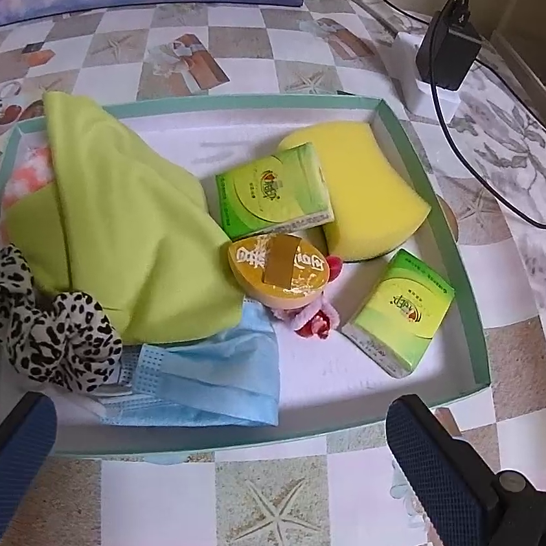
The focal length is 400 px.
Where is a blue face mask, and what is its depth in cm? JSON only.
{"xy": [223, 379], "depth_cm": 17.6}
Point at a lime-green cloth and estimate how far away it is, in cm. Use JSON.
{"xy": [122, 227], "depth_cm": 20.4}
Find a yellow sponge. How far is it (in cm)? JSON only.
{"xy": [377, 210], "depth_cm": 22.7}
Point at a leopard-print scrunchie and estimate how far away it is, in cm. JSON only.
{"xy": [61, 341], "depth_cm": 16.8}
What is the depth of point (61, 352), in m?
0.169
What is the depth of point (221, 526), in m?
0.180
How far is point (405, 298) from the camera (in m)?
0.210
